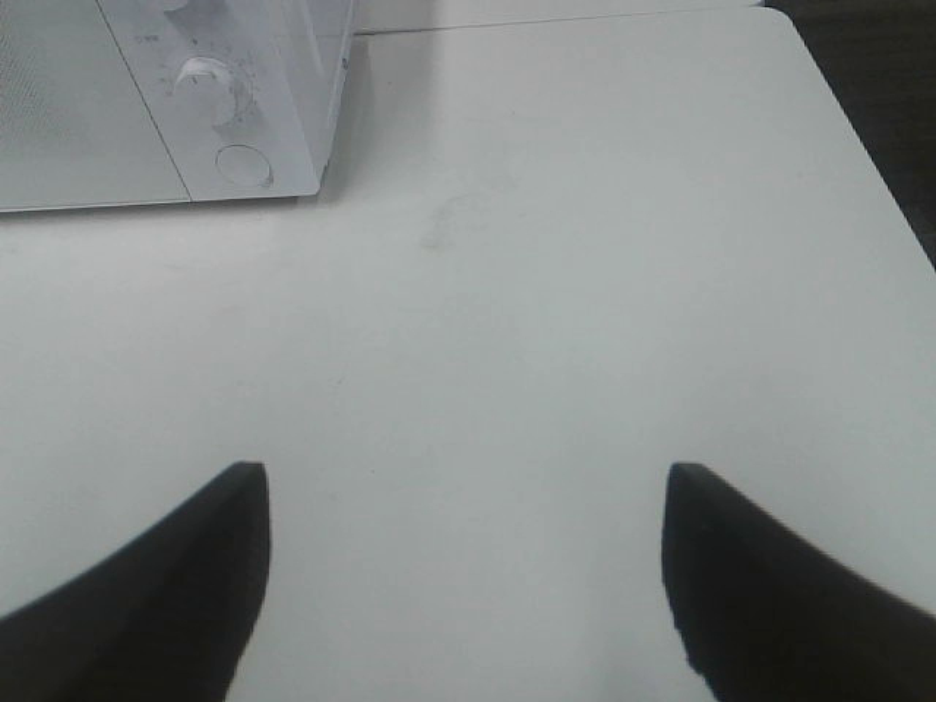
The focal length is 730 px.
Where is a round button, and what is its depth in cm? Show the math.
Position in the image: (242, 164)
Edge pixels: (217, 165), (269, 165)
Size in the image = 269 - 217 = 52 px
Real size ~ 3.6 cm
Depth = focal length * real size / size in the image = 730 * 3.6 / 52 = 50.5 cm
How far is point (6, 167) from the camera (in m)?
0.502
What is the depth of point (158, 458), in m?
0.411
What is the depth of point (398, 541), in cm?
36.9
